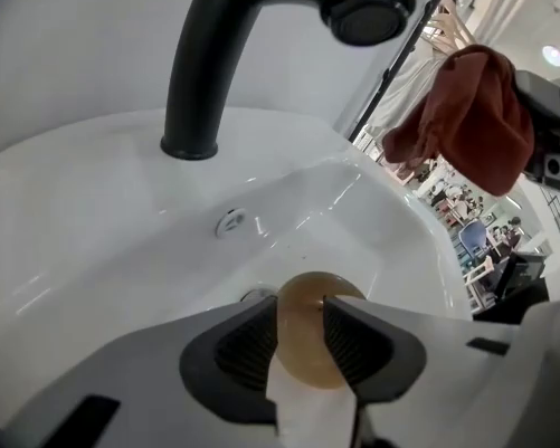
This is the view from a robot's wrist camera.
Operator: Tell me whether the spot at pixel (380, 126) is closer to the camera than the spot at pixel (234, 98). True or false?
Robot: false
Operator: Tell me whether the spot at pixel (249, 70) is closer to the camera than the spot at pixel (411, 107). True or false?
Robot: true
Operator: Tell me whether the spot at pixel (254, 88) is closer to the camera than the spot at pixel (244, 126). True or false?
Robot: false
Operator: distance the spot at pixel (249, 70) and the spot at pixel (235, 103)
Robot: 4.8 centimetres
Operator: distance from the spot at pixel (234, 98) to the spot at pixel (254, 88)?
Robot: 3.5 centimetres
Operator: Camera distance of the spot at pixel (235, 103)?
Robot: 20.1 centimetres
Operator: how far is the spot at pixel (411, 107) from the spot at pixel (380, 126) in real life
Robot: 18.4 centimetres
